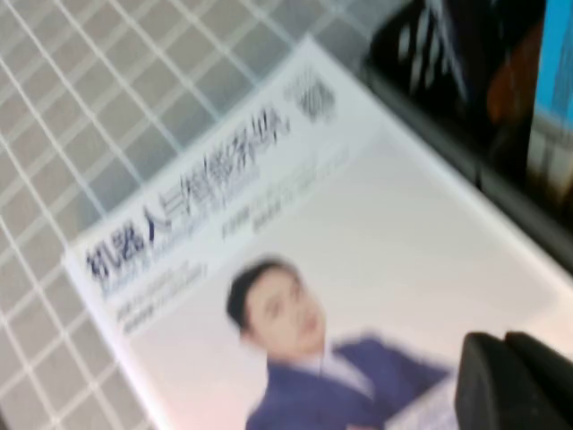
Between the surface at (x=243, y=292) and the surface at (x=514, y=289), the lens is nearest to the surface at (x=514, y=289).
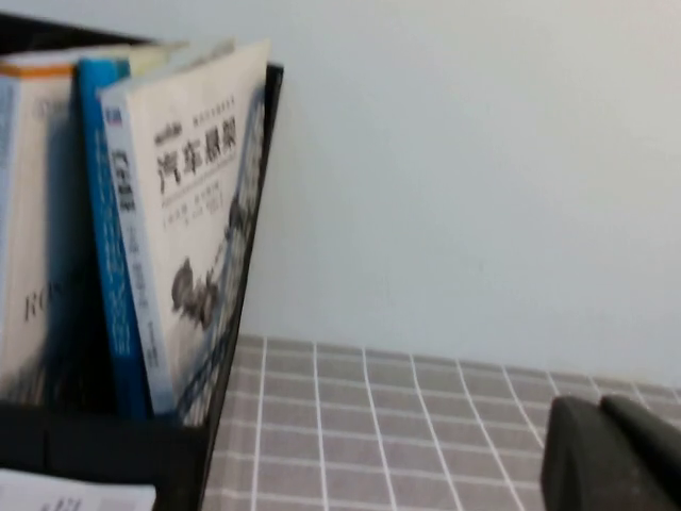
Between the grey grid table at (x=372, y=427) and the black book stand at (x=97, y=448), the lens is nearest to the black book stand.
